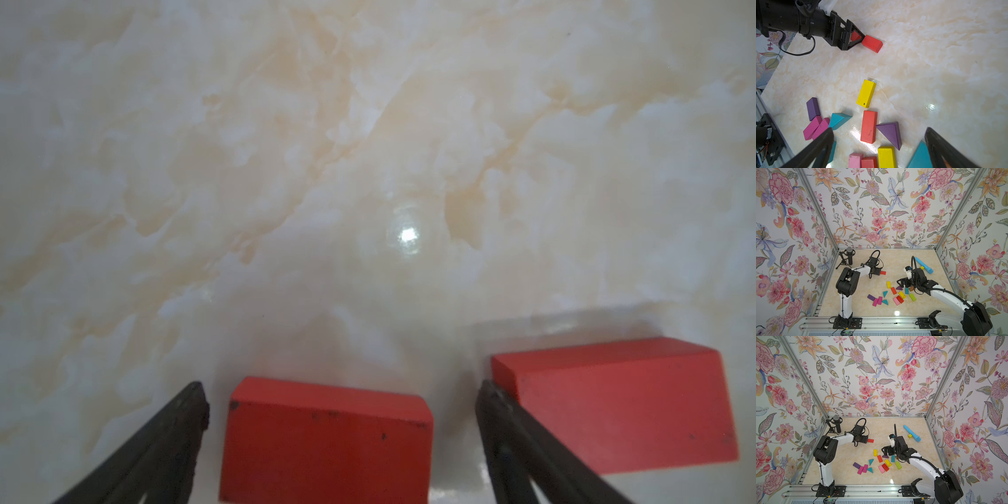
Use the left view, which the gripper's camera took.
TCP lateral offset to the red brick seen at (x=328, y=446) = 4 mm to the left
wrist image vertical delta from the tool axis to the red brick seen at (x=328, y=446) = 3 mm down
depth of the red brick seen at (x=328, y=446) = 86 mm
